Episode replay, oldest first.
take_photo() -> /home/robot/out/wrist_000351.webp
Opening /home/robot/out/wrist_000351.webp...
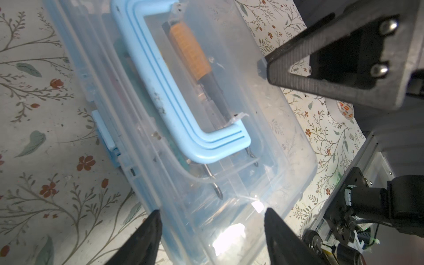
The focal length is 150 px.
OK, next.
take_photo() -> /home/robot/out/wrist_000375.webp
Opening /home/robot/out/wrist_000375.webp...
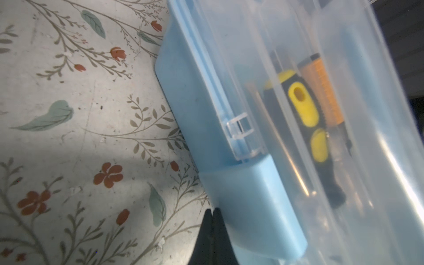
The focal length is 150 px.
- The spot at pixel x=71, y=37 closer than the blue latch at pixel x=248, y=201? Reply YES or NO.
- NO
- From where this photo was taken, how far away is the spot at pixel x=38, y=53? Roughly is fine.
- 10 cm
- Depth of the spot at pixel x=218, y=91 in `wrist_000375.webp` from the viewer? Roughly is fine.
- 8 cm
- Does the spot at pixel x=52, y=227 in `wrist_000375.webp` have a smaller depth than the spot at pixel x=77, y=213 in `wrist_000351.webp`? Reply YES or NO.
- YES
